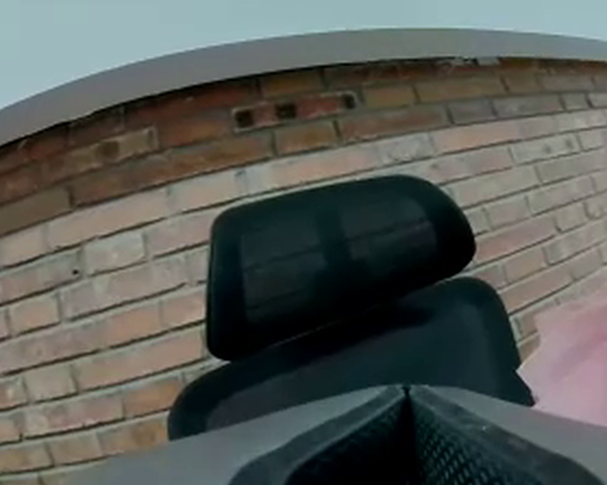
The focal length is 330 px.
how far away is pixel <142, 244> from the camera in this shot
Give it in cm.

About 63.9 cm

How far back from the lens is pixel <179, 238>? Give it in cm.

About 64.2 cm

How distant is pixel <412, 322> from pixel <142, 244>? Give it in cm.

About 52.2 cm

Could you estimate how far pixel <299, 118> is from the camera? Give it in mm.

About 677 mm

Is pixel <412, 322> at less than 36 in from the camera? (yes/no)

Yes

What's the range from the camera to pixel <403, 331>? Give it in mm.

About 523 mm

